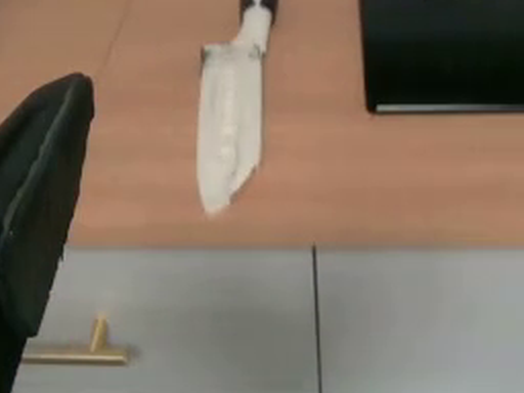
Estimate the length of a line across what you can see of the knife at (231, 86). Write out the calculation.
Actual size ≈ 3.9 cm
Endpoints: (201, 83), (262, 89)
Size in the image = √((262 − 201)² + (89 − 83)²) = 61 px
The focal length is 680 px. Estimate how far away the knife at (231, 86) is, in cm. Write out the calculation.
Depth = focal length × actual size ÷ size in the image = 680 × 3.9 ÷ 61 = 43.5 cm
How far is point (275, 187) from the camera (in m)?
0.392
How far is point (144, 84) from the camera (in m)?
0.453
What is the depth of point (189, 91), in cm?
44.7
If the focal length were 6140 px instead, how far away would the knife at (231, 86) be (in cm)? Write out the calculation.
Depth = focal length × actual size ÷ size in the image = 6140 × 3.9 ÷ 61 = 392.6 cm
